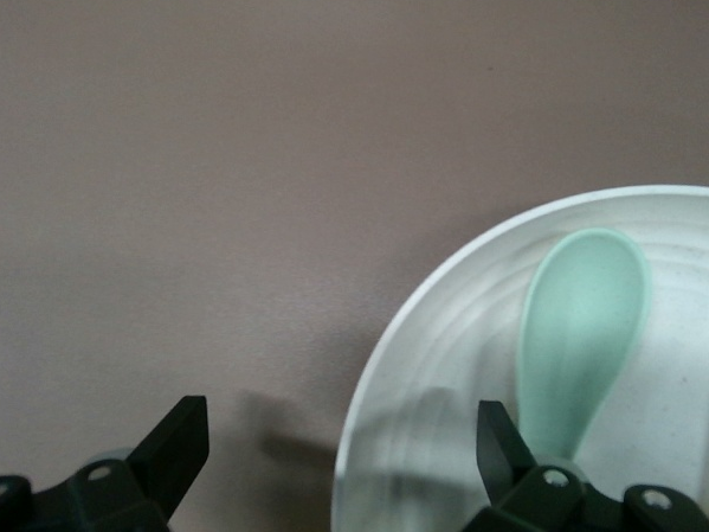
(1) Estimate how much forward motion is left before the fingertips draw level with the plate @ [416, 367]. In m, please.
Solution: 0.005 m
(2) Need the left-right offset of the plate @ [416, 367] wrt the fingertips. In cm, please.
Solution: right 2.7 cm
